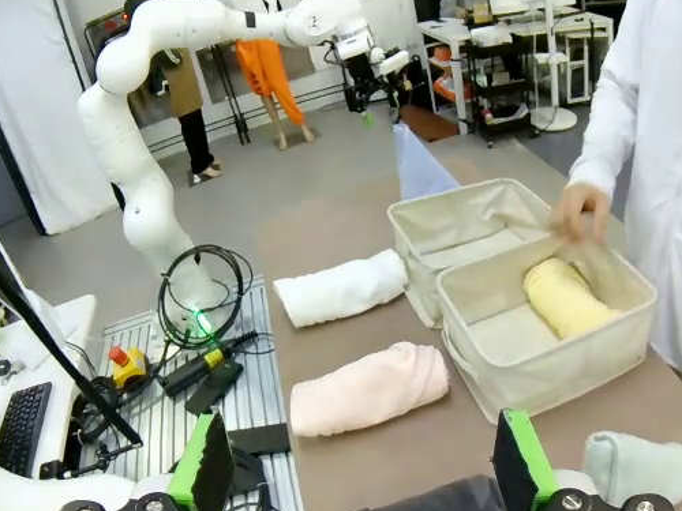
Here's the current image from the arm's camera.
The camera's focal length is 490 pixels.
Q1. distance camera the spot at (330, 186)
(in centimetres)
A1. 323.6 centimetres.

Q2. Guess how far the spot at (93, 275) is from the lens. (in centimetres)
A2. 309.1 centimetres.

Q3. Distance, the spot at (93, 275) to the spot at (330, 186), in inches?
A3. 68.1 inches.

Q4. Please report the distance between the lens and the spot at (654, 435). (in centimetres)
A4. 56.4 centimetres.

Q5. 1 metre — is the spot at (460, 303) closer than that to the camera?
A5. Yes.

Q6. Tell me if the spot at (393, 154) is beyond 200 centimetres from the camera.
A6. Yes.

